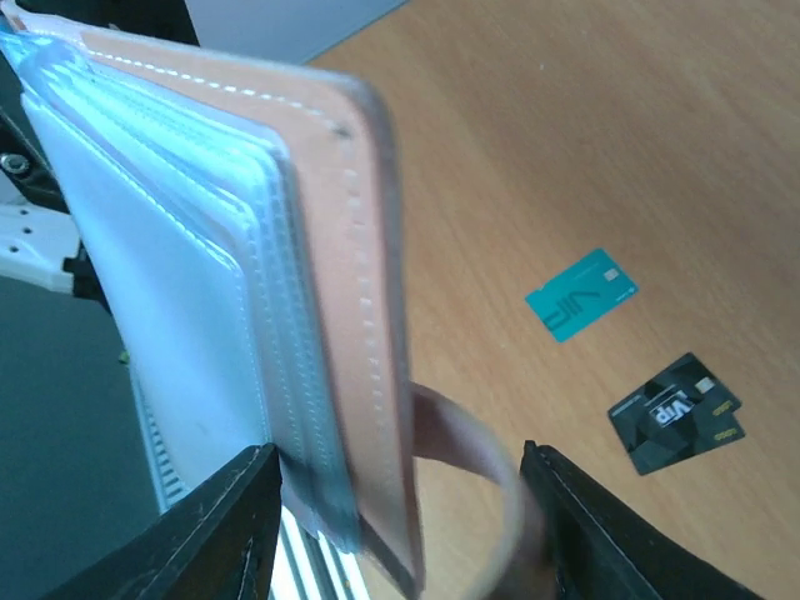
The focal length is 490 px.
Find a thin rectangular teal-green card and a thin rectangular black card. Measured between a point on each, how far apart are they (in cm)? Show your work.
Thin rectangular teal-green card: pixel (581, 294), depth ≈ 44.1 cm
Thin rectangular black card: pixel (675, 414), depth ≈ 38.8 cm
Difference across the image ≈ 11.1 cm
Depth difference = 44.1 - 38.8 = 5.3 cm
Distance = √(difference across the image² + depth difference²) = √(11.1² + 5.3²) = 12.3 cm
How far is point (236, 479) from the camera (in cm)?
7.8
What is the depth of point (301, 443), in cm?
9.7
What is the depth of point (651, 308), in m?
0.42
